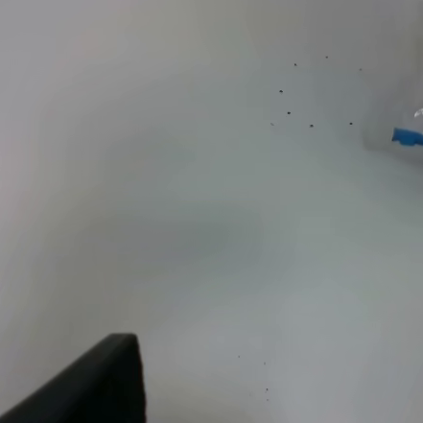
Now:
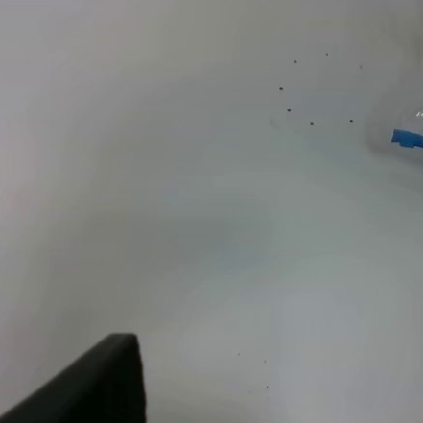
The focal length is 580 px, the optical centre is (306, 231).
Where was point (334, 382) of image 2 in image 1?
[333, 383]
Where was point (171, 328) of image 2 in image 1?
[170, 330]
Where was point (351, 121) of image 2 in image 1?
[350, 122]
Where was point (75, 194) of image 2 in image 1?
[75, 197]
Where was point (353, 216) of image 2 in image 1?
[352, 217]
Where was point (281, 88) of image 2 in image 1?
[281, 91]
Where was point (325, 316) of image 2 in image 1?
[325, 317]
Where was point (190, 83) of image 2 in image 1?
[189, 87]
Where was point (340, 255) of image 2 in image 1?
[340, 256]
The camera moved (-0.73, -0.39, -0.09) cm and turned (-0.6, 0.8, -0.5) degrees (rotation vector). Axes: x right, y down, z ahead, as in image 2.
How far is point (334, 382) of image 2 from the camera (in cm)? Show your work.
Match in image 1: (333, 383)
Lens distortion: small
Without the rotation = (333, 383) rotated by (0.6, -0.8, 0.5) degrees = (324, 377)
Shift in x = 324 − 334 = -10 px
Pixels from centre = 324 − 306 = 18 px
Depth = (focal length × move right − pixels from centre × move ahead) / shift = (580 × (-0.73) − 18 × (-0.09)) / (-10) = (-423.4 − (-1.62)) / (-10) = -421.78 / (-10) = 42.2 cm
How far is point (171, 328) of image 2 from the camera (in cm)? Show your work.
Match in image 1: (170, 330)
Lens distortion: small
Without the rotation = (170, 330) rotated by (0.6, -0.8, 0.5) degrees = (161, 323)
Shift in x = 161 − 171 = -10 px
Pixels from centre = 161 − 306 = -145 px
Depth = (focal length × move right − pixels from centre × move ahead) / shift = (580 × (-0.73) − (-145) × (-0.09)) / (-10) = (-423.4 − 13.05) / (-10) = -436.45 / (-10) = 43.6 cm
